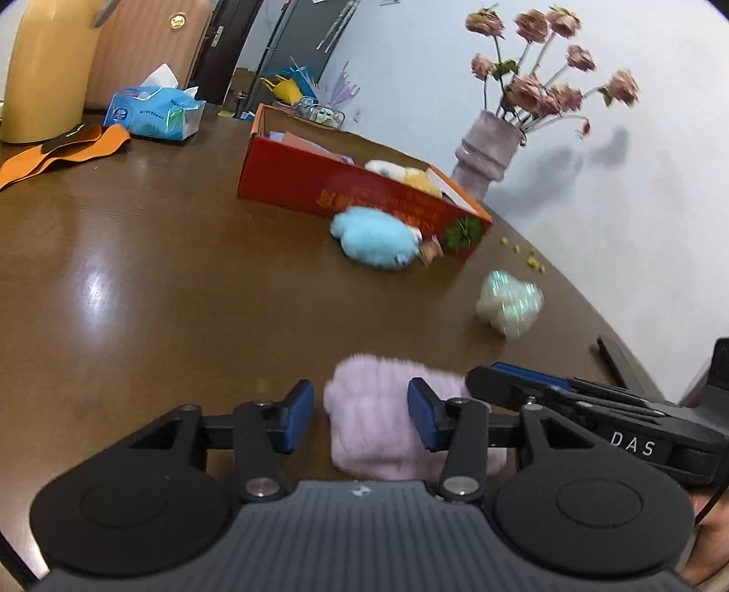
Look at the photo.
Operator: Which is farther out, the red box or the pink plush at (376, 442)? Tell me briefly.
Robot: The red box is farther.
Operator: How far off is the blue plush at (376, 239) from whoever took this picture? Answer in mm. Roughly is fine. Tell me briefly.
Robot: It's about 320 mm away.
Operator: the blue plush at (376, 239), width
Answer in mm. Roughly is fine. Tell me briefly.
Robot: I'd say 90 mm.
